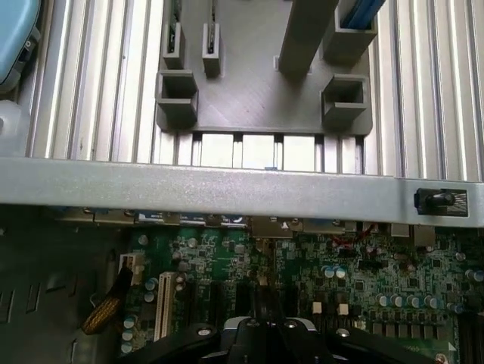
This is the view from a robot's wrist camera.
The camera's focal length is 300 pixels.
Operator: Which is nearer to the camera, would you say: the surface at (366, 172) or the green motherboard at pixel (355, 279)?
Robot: the green motherboard at pixel (355, 279)
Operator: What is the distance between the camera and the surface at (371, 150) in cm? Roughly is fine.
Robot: 29 cm
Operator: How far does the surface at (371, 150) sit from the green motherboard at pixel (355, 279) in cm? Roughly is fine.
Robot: 13 cm
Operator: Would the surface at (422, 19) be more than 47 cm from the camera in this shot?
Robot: no
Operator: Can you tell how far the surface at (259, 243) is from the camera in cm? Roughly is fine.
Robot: 25 cm
